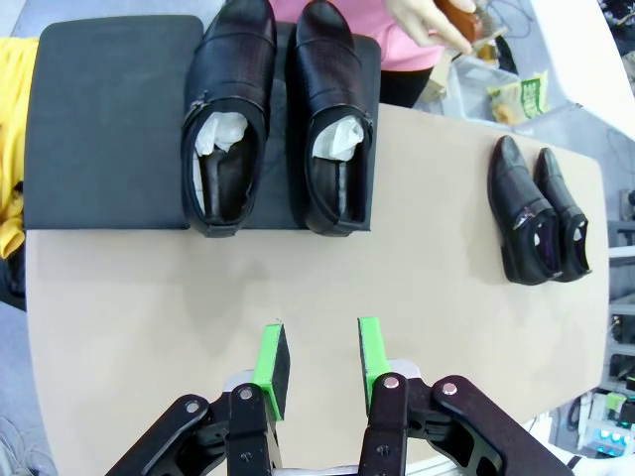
Point (x=27, y=203) or point (x=289, y=256): which one is farther away from the camera? Use a full sentence.
Of point (x=27, y=203) and point (x=289, y=256), the one farther from the camera is point (x=289, y=256).
Could you estimate how far point (x=562, y=202) is from the camera (cm)? Use a full sentence.
In this image, the depth of point (x=562, y=202) is roughly 57.3 centimetres.
Tell me if point (x=432, y=214) is nearer to the camera than 100 centimetres. Return a boolean.
True
